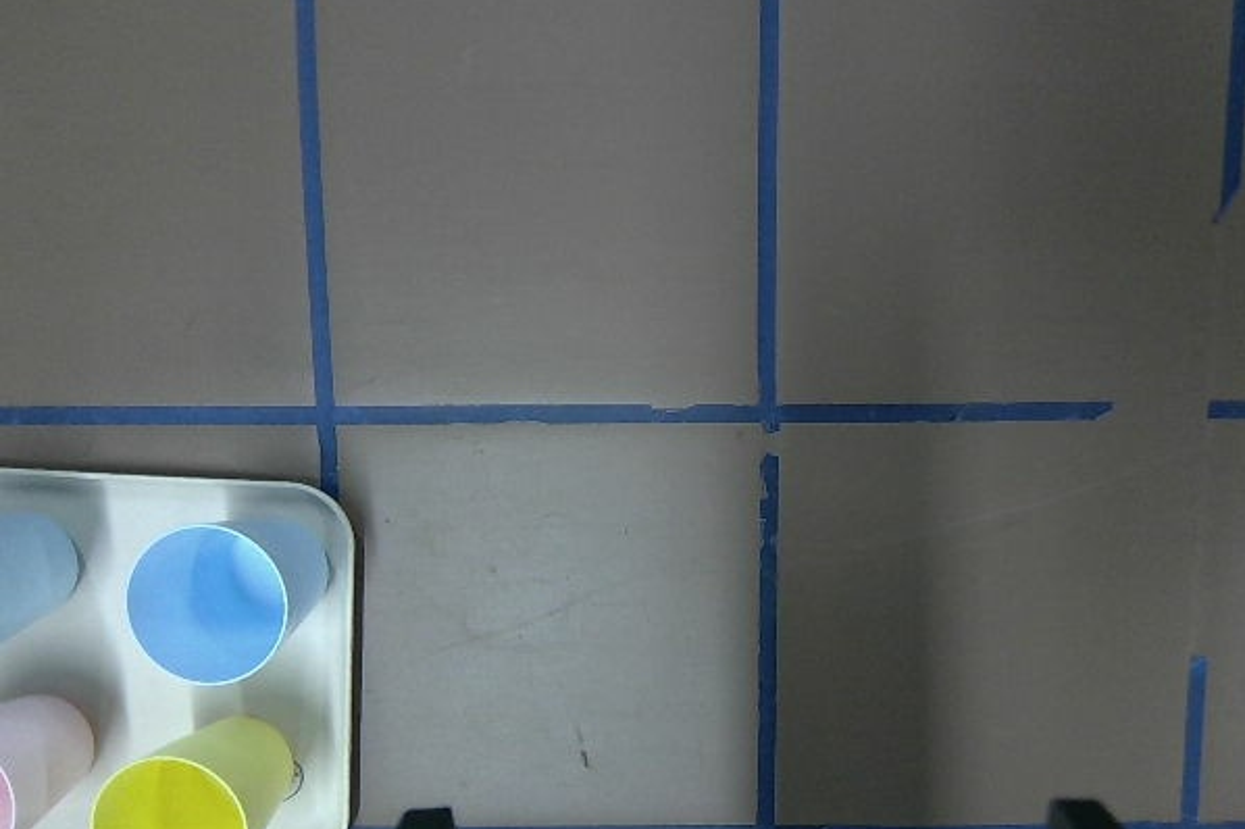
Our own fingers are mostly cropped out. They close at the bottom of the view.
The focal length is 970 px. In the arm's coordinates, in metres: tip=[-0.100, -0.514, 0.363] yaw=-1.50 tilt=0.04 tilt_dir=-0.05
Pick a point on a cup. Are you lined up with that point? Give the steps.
Cup: pixel (219, 592)
Where the gripper would land: (697, 532)
Gap right in the image ≈ -0.250 m
Gap up in the image ≈ -0.022 m
Image right, in the arm's axes = (cos(yaw), sin(yaw)) = (cos(-1.50), sin(-1.50)) = (0.071, -0.997)
Image up, in the arm's axes = (-sin(yaw), cos(yaw)) = (0.997, 0.071)
Move = gap right · image right + gap up · image up = -0.250 · (0.071, -0.997) + (-0.022) · (0.997, 0.071) = (-0.040, 0.248) m
New position = tip + move = (-0.100, -0.514) + (-0.040, 0.248) = (-0.140, -0.266) m
Length of the move = √((-0.040)² + 0.248²) = 0.251 m
Lined up (within 0.02 m)? 0.251 ≥ 0.02, so no
